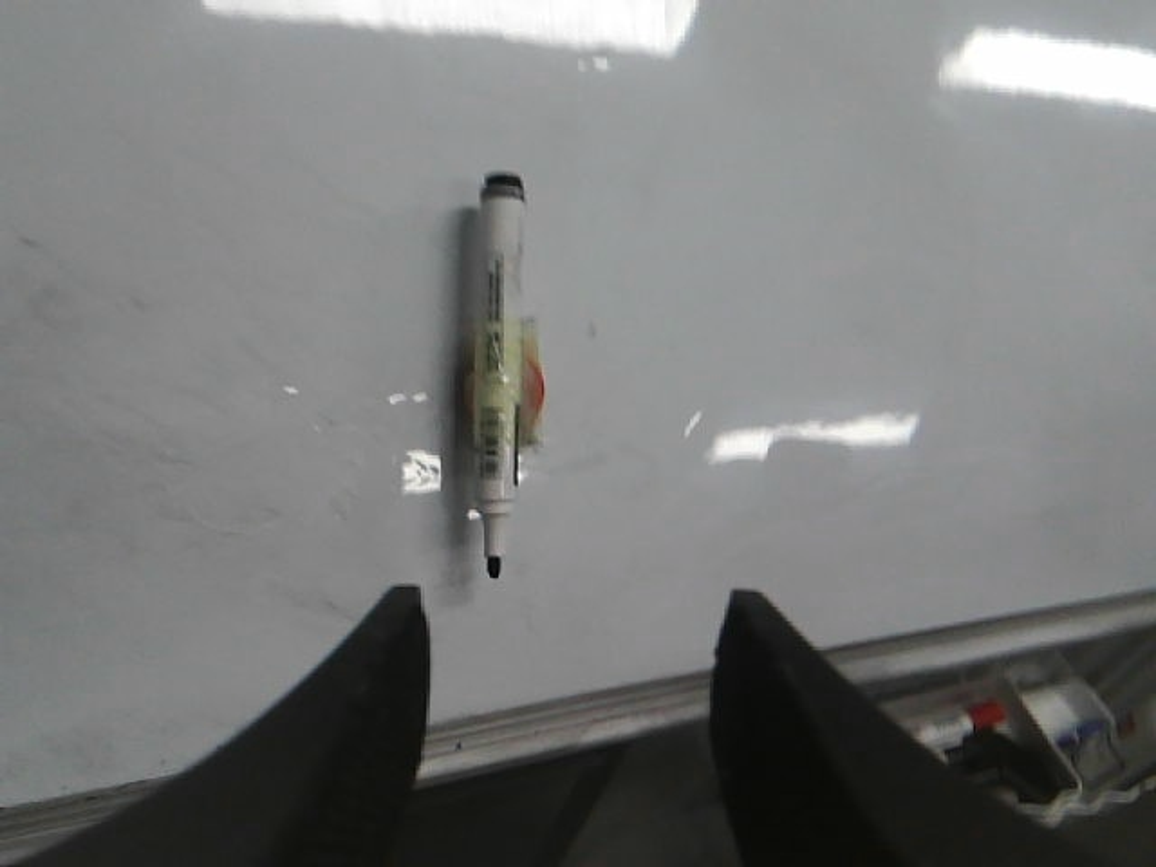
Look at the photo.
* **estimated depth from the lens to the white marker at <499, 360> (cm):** 29.5
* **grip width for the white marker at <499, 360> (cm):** 1.6
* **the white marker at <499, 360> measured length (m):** 0.136
